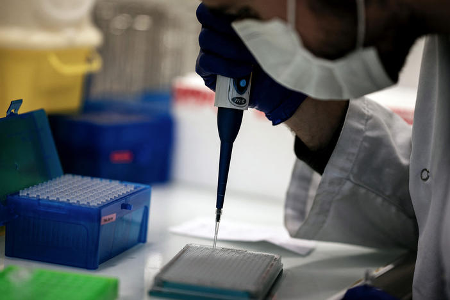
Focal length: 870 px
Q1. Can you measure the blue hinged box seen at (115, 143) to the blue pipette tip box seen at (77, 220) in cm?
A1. 36.3

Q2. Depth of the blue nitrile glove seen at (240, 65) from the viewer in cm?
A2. 81.1

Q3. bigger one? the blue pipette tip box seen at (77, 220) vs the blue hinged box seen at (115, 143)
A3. blue hinged box

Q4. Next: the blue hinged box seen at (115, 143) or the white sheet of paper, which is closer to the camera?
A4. white sheet of paper

